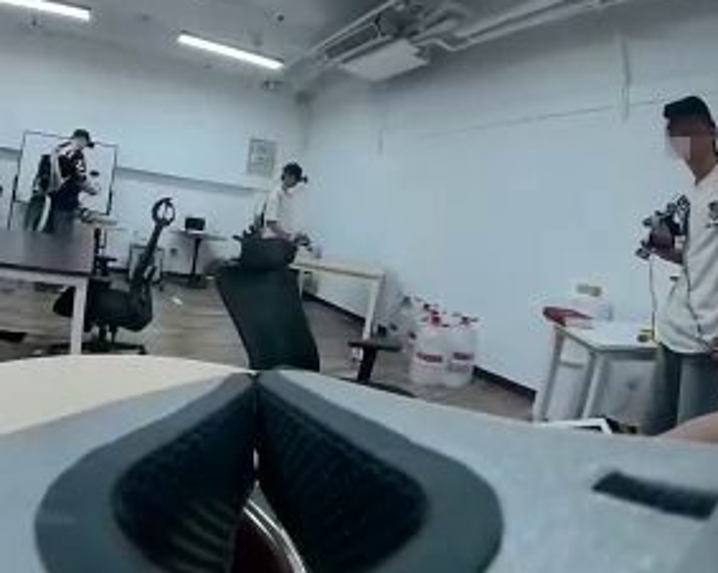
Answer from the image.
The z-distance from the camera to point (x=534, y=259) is 317.9 centimetres.
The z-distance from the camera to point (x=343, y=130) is 500.4 centimetres.
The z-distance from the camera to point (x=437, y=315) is 341.8 centimetres.
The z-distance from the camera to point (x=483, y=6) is 310.7 centimetres.
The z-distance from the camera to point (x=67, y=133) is 355.9 centimetres.
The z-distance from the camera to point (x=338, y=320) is 479.2 centimetres.
